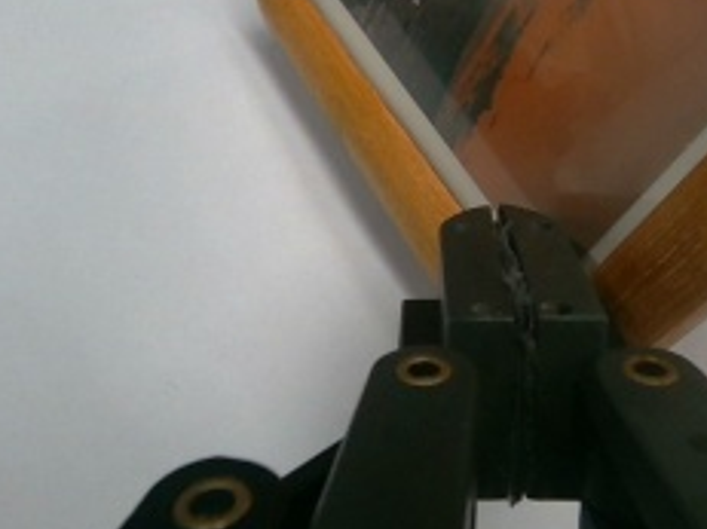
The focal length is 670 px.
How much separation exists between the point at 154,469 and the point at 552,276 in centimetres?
7.8

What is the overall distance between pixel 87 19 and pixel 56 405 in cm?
9.9

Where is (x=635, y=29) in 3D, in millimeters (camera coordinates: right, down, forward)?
(41, -35, 91)

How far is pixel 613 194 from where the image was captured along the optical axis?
0.300ft

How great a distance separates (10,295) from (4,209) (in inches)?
0.81

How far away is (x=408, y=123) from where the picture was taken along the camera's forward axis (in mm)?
133

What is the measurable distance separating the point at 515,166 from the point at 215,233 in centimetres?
7.1

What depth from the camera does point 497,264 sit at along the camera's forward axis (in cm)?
8.5

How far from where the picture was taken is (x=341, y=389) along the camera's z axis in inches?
4.93

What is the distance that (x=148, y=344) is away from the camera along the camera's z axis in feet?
0.433

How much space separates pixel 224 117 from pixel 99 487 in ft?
0.271

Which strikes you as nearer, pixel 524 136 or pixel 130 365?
pixel 524 136

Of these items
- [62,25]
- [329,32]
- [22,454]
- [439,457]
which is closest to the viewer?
[439,457]

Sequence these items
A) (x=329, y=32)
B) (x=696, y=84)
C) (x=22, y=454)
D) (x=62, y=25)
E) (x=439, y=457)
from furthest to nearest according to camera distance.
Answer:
(x=62, y=25)
(x=329, y=32)
(x=22, y=454)
(x=696, y=84)
(x=439, y=457)

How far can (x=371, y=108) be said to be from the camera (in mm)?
133

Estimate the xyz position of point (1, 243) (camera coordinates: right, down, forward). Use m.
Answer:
(-0.070, -0.005, 0.144)

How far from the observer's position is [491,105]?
115mm

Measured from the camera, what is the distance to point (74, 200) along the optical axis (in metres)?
0.148

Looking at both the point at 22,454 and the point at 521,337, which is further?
the point at 22,454

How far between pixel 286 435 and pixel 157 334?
1.27 inches

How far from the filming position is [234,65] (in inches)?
6.54

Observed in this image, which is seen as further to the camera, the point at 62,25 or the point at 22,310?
the point at 62,25

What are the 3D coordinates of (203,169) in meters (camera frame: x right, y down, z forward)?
(-0.032, -0.021, 0.151)
